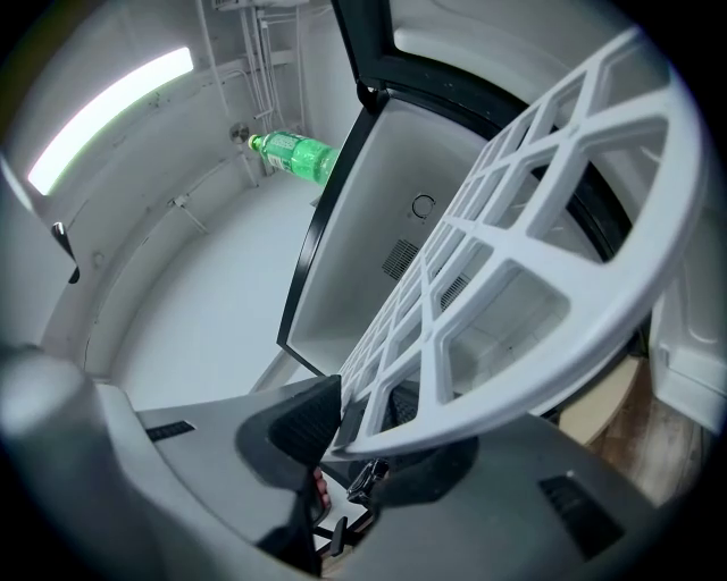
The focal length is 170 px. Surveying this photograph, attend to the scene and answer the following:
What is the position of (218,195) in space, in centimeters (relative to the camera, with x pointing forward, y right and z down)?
(129.9, -146.4, -96.8)

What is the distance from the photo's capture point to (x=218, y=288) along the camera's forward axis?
117.8cm

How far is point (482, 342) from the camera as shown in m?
0.356

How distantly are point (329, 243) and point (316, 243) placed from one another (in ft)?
0.051

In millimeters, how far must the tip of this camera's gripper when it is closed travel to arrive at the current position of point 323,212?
154

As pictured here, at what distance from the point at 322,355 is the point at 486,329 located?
365mm

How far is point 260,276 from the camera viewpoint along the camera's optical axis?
48.73 inches

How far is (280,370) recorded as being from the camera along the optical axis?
1102 mm

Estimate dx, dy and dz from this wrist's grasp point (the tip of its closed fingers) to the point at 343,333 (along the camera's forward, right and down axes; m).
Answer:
(0.258, -0.035, 0.039)

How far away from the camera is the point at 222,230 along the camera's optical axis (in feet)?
4.383

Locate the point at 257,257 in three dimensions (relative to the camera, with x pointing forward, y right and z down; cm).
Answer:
(128.3, -88.0, -28.3)

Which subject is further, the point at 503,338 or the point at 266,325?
the point at 266,325

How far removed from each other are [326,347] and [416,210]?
321mm

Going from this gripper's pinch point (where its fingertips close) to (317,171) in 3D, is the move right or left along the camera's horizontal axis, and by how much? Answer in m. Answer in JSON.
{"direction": "left", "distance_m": 0.054}

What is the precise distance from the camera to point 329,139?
1.553 m

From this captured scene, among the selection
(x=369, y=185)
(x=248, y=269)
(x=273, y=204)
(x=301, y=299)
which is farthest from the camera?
(x=273, y=204)

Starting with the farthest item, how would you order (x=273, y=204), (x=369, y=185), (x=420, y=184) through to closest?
(x=273, y=204)
(x=420, y=184)
(x=369, y=185)

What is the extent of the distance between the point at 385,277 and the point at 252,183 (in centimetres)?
198.7

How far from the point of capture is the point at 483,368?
0.348m

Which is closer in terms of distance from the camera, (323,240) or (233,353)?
(323,240)

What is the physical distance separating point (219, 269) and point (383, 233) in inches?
61.19

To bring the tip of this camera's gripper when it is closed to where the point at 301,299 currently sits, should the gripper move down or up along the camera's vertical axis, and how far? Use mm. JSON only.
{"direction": "up", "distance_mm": 42}

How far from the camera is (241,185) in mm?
1445

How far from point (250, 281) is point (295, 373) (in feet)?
2.595

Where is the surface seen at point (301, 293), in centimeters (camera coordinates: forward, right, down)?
(22.6, -8.4, 0.3)

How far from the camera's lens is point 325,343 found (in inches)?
12.82

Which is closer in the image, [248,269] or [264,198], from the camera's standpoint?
[248,269]
